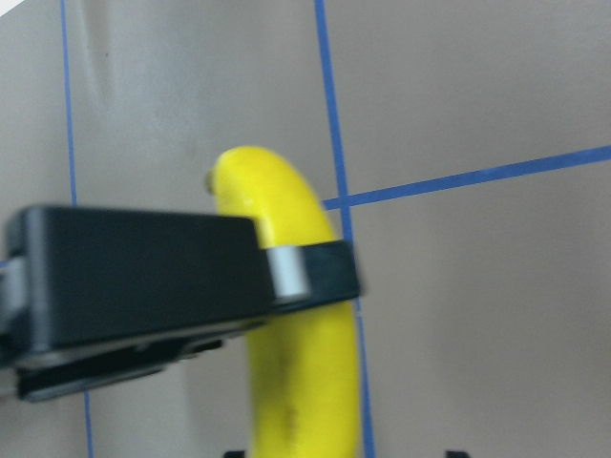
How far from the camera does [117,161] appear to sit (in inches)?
20.00

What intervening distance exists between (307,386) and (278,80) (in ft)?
1.102

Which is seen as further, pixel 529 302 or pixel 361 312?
pixel 361 312

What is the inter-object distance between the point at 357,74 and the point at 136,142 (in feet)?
0.873

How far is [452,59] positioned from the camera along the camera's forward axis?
1.124ft

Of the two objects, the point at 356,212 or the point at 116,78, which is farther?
the point at 116,78

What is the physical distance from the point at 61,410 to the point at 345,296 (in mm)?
535

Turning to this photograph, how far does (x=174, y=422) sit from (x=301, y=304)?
1.276 feet

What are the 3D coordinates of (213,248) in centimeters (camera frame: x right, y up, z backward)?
(-2.4, -0.5, -11.4)

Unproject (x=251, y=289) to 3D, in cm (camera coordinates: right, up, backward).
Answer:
(-1.4, -1.7, -11.7)

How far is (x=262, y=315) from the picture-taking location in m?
0.118

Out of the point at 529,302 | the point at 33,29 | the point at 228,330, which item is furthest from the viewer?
the point at 33,29

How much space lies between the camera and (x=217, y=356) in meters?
0.429

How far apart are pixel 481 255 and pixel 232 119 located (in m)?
0.264

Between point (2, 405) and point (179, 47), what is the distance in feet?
1.712

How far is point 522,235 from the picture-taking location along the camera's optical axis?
1.029 ft

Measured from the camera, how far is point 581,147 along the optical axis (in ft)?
0.983

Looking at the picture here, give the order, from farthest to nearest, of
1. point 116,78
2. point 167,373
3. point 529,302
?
point 116,78, point 167,373, point 529,302

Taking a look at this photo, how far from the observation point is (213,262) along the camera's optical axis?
11.2 centimetres

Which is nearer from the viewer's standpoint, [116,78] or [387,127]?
[387,127]

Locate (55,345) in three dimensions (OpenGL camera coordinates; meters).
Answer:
(-0.048, -0.023, -0.085)

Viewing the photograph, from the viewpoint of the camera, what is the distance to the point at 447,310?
33.4cm

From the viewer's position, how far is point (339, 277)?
5.45 inches
